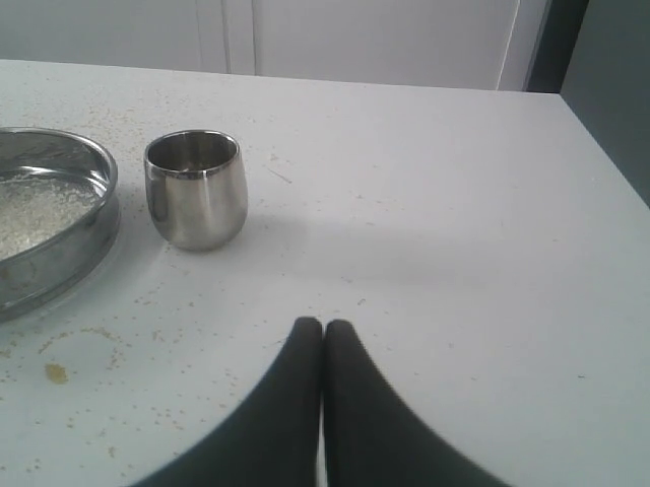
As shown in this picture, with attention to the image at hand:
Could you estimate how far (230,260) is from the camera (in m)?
0.415

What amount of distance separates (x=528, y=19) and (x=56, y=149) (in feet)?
2.720

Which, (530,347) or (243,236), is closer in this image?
(530,347)

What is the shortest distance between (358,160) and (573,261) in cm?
24.4

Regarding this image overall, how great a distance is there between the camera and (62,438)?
11.24 inches

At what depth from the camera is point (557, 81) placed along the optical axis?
3.185 feet

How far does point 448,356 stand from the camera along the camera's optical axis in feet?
1.102

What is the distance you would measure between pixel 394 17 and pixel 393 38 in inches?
1.43

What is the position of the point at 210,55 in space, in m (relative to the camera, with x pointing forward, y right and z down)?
(1.015, -0.230, -0.344)

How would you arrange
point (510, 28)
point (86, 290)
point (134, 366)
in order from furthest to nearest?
point (510, 28) → point (86, 290) → point (134, 366)

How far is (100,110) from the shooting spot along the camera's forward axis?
2.176 ft

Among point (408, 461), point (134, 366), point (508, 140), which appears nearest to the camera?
point (408, 461)

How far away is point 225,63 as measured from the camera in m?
1.022

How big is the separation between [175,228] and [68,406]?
0.144m

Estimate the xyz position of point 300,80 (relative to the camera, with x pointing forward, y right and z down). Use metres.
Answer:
(0.776, -0.039, -0.225)

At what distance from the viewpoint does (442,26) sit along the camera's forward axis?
0.951m

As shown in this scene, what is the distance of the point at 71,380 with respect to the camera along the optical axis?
0.317 m

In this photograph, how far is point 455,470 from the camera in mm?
67

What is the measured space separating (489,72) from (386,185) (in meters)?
0.599

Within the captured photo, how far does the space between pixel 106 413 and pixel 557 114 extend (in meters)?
0.634

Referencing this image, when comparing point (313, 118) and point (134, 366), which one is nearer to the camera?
point (134, 366)

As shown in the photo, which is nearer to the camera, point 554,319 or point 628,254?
point 554,319

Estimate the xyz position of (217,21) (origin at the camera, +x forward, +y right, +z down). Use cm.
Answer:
(97.6, -20.8, -39.6)
